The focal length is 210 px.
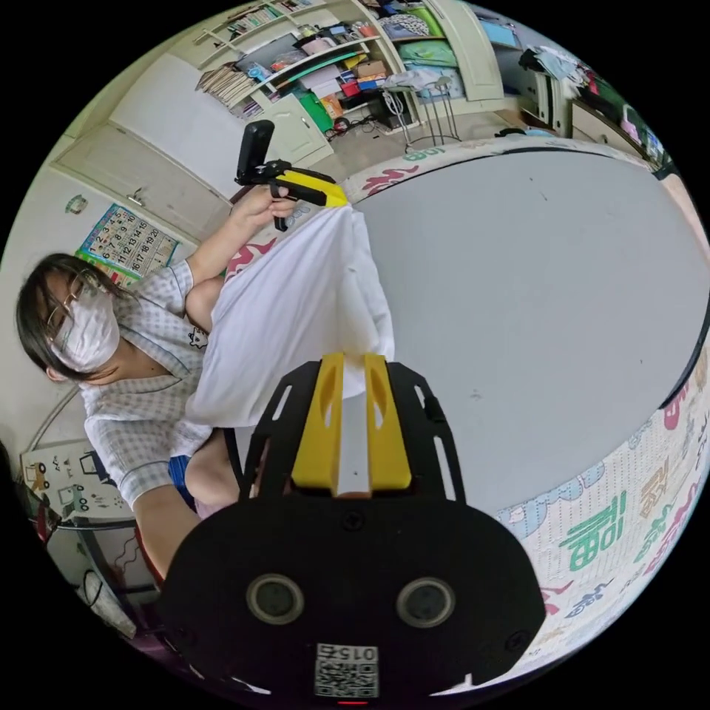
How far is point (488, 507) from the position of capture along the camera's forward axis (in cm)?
17.8

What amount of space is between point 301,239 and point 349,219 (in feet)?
0.315

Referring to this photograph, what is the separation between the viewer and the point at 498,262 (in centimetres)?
23.0

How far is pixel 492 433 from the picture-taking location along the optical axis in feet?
0.646

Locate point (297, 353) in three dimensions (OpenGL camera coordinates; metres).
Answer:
(-0.083, 0.006, -0.306)

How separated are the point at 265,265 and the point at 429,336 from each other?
13.34 inches

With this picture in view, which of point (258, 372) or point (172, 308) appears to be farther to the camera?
point (172, 308)

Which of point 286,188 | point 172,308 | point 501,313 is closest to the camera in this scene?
point 501,313

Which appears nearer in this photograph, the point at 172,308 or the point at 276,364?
the point at 276,364

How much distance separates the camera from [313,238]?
1.100ft

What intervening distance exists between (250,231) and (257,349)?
351 millimetres

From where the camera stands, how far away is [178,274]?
0.507 meters

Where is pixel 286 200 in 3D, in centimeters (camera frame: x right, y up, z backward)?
(-14.3, 33.7, -36.0)

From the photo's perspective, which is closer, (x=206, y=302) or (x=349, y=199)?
(x=349, y=199)

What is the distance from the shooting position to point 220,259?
519 mm

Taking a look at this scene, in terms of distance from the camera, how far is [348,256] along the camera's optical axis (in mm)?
293

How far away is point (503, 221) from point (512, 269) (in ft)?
0.316

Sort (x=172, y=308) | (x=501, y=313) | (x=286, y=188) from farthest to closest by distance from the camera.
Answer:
(x=172, y=308), (x=286, y=188), (x=501, y=313)

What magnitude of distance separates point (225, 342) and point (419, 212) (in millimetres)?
438

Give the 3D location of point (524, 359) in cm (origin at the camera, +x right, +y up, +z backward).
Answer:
(20.4, -0.3, -19.7)

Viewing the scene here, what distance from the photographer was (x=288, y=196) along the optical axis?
0.336 meters

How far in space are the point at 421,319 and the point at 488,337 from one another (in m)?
0.089

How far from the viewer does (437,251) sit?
27.2cm
